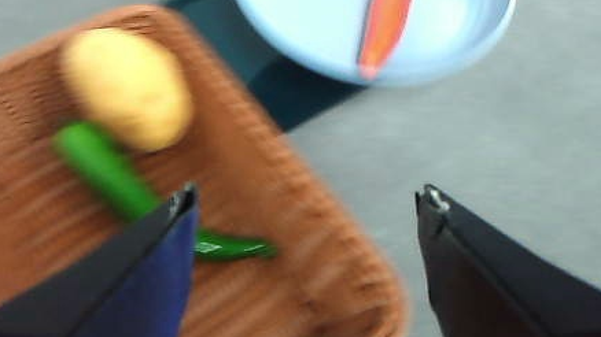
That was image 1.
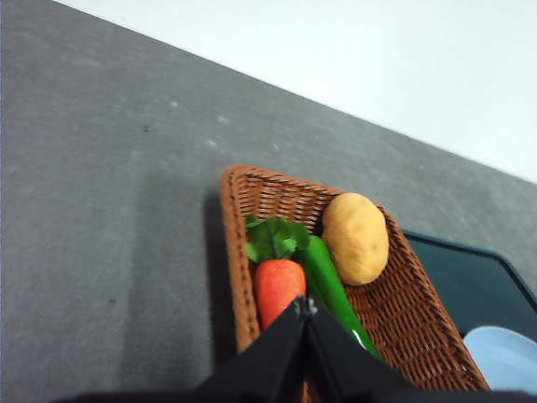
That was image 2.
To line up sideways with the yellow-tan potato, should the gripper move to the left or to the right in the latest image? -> Right
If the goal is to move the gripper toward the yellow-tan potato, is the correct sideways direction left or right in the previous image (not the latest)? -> Left
